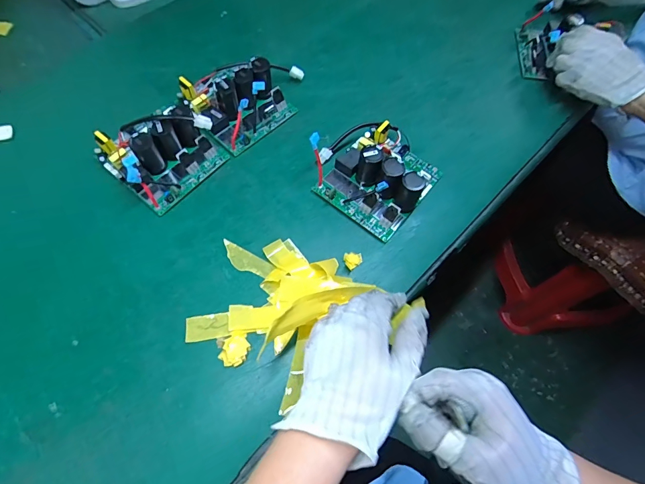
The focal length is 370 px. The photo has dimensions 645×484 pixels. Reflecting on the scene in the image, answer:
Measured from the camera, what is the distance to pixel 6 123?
1.735 ft

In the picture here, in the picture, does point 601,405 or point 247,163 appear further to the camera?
point 601,405

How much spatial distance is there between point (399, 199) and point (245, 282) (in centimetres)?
21.5

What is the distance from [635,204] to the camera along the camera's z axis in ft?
2.139

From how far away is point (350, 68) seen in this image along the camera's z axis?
2.012ft

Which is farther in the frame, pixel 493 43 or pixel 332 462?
pixel 493 43

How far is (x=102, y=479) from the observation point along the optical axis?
1.162 ft

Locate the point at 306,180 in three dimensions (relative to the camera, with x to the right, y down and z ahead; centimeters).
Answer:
(-2.1, -8.3, 50.6)

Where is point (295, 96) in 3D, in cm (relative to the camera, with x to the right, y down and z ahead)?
(-4.2, -22.4, 57.5)

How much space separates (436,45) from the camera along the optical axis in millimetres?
649

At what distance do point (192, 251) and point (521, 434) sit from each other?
37.7 centimetres

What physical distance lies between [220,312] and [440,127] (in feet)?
1.315

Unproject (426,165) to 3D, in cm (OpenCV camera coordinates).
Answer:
(14.3, -10.5, 51.9)

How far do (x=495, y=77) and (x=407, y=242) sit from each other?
1.087ft

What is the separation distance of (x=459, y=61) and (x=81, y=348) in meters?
0.674

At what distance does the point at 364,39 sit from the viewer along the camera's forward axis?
652 millimetres

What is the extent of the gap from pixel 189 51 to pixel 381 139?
35.2cm

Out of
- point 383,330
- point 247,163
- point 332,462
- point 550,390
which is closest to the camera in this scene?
point 332,462

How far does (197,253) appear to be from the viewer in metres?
0.457

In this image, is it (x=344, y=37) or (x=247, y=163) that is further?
(x=344, y=37)

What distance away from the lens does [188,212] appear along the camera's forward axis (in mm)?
482

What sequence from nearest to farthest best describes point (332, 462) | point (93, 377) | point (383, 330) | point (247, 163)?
point (332, 462) → point (383, 330) → point (93, 377) → point (247, 163)

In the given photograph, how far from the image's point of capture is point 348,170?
1.614 feet
